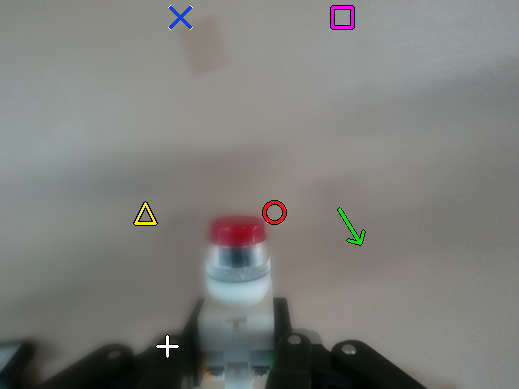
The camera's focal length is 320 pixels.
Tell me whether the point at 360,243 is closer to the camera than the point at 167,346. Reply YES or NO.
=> NO
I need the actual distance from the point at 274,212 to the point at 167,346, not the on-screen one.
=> Roughly 12.0 centimeters in a straight line.
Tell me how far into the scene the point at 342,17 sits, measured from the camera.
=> The camera is 18.5 centimeters from the point at 342,17.
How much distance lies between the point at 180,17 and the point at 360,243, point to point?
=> That's roughly 18.7 centimeters.
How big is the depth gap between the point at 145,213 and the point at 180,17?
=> Around 3.1 centimeters, I think.
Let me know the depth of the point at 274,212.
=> Looks like 21.7 centimeters.
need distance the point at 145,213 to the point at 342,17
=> About 17.7 centimeters.
